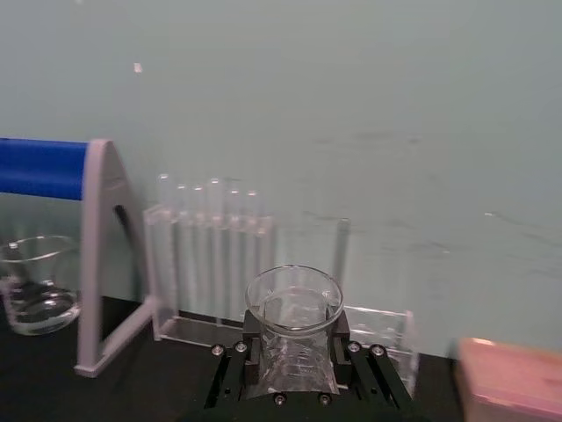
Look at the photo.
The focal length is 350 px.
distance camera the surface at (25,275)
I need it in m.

~0.461 metres

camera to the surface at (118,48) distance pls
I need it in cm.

~45.1 centimetres

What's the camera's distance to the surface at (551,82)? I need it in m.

~0.344 metres

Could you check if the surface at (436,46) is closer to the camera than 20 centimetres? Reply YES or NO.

NO

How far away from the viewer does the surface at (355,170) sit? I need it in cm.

~41.8 centimetres

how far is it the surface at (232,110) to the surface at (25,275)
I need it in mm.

~355 millimetres

